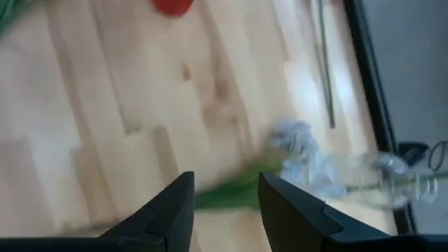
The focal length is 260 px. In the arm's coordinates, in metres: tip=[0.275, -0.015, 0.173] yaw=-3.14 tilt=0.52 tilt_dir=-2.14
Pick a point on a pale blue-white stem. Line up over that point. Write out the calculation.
Pale blue-white stem: pixel (289, 171)
Going straight down, the gripper lands at: (167, 168)
Gap right in the image ~ 0.141 m
Gap up in the image ~ -0.003 m
Image right, in the arm's axes = (cos(yaw), sin(yaw)) = (cos(-3.14), sin(-3.14)) = (-1.000, -0.002)
Image up, in the arm's axes = (-sin(yaw), cos(yaw)) = (0.002, -1.000)
Move = gap right * image right + gap up * image up = 0.141 * (-1.000, -0.002) + (-0.003) * (0.002, -1.000) = (-0.141, 0.003) m
Target = tip + move = (0.275, -0.015) + (-0.141, 0.003) = (0.134, -0.012) m
Length of the move = sqrt((-0.141)**2 + 0.003**2) = 0.141 m
Lined up already (within 0.02 m)? 0.141 >= 0.02, so no
